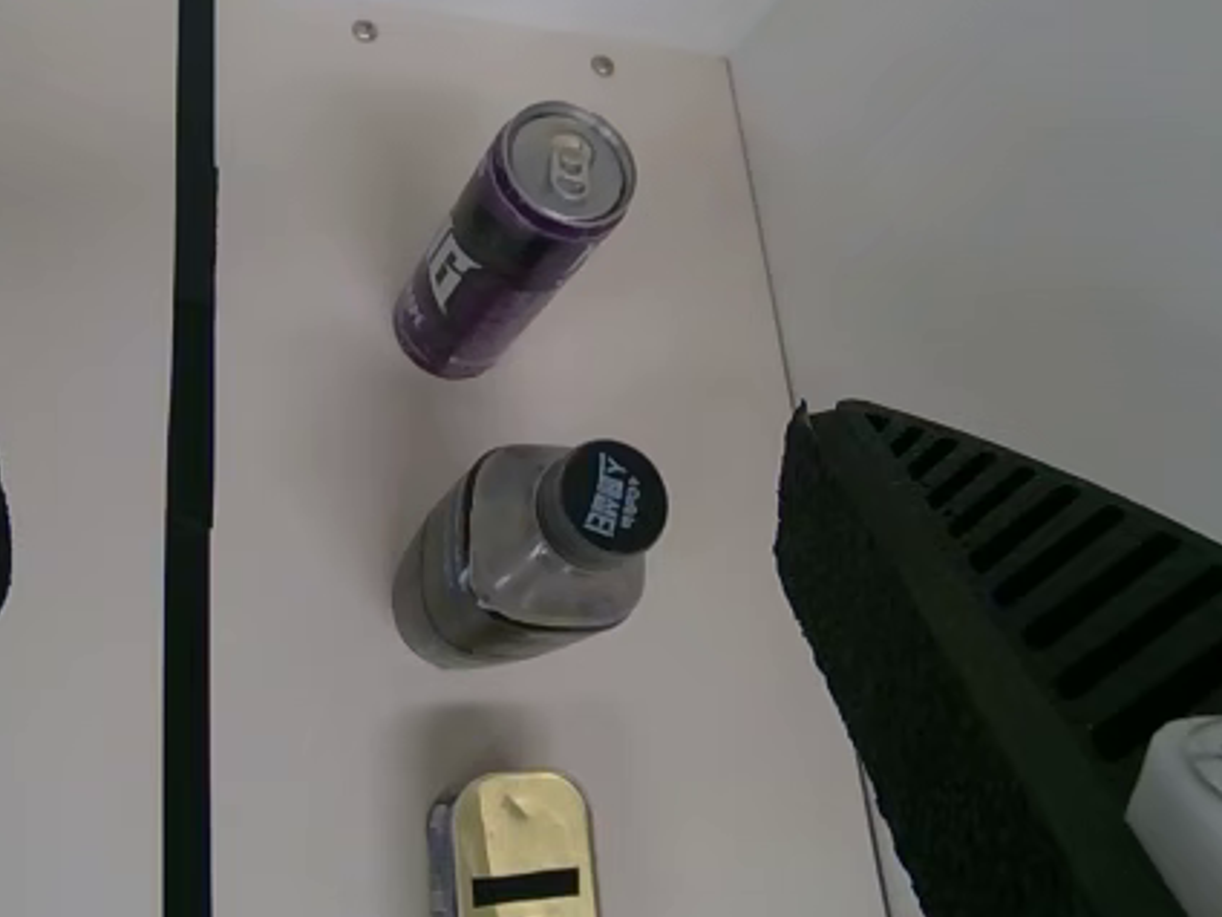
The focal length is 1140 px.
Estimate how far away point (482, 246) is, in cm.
44.4
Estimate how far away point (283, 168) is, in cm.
56.0
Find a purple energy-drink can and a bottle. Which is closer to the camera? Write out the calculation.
Purple energy-drink can: at (546, 194), depth ~ 41.8 cm
Bottle: at (525, 560), depth ~ 37.8 cm
Depths: 37.8 < 41.8
Answer: bottle
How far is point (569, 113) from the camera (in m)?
0.435
